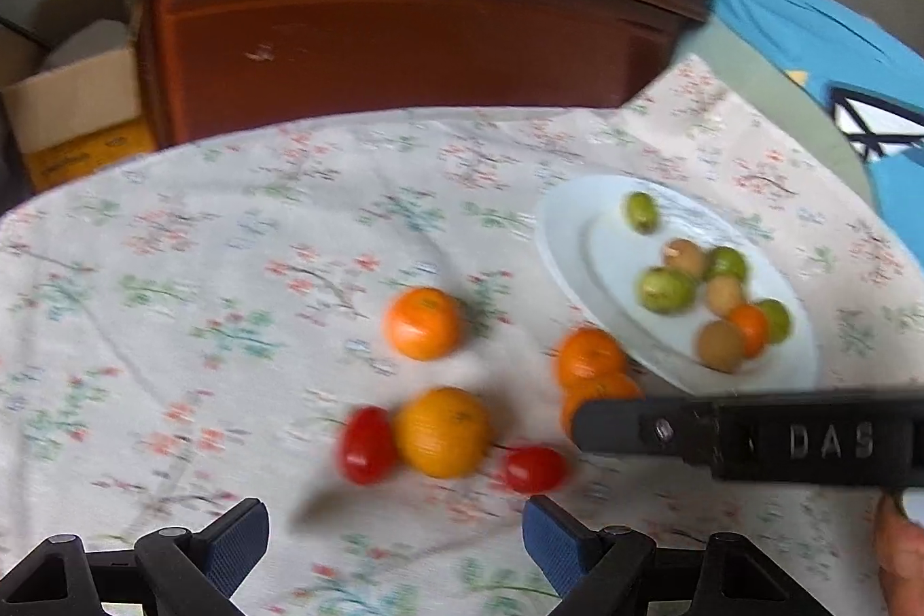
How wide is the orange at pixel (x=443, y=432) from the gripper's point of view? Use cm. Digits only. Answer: 3.6
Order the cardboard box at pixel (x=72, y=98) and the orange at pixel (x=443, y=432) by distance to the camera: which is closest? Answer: orange
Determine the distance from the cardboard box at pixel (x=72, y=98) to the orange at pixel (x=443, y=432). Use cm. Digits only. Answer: 41.9
